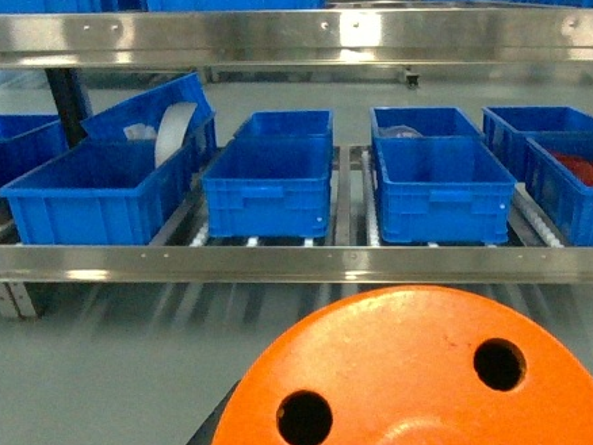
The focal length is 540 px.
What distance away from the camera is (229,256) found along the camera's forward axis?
1.352 metres

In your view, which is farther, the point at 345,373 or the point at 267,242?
the point at 267,242

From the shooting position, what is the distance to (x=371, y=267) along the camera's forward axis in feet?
4.369

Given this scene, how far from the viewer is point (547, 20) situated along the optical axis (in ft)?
3.330

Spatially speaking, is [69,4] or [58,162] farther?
[58,162]

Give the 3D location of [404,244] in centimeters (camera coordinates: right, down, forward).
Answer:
(28.2, 5.8, 140.9)

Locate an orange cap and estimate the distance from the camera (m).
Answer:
(427, 433), 0.070 m

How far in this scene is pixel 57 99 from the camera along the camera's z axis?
6.555 feet

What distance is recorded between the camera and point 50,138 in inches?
81.75

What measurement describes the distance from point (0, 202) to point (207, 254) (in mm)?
644

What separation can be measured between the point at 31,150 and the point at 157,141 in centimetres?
54.7

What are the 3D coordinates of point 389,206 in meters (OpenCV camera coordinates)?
(0.229, -0.039, 1.334)

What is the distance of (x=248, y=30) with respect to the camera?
3.486ft

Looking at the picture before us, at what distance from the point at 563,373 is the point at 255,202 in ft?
4.358

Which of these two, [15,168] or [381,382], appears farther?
[15,168]

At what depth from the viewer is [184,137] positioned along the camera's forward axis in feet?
5.763

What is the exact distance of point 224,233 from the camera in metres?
1.443
